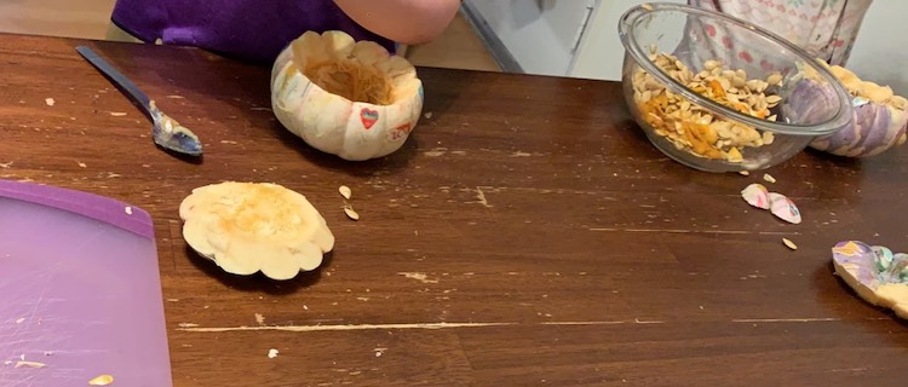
> Camera-to-painted white pumpkin at <345, 94> range?
Close to 1.39 m.
> Guess the length of the painted pumpkin piece at <256, 229>.
Best guess, 0.13 m.
> Do you know how wide the painted white pumpkin at <345, 94> is?
I'd say 0.15 m.
> Looking at this photo, what's the depth of the painted pumpkin piece at <256, 229>?
The depth is 1.19 m.
> Give me the range from the camera to the metal spoon at <139, 98>.
Roughly 1.31 m.
